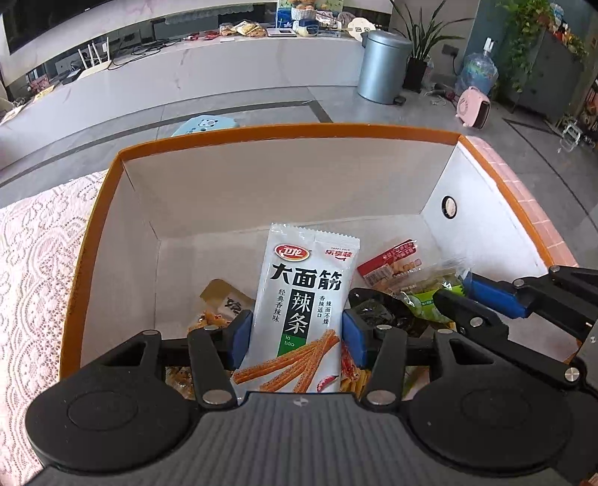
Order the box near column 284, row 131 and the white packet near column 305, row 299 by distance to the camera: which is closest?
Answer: the white packet
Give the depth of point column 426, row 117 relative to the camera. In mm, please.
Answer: 1312 mm
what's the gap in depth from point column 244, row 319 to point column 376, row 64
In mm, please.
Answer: 1038 mm
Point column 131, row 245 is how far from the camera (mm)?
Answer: 183 mm
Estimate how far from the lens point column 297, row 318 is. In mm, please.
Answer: 140 mm
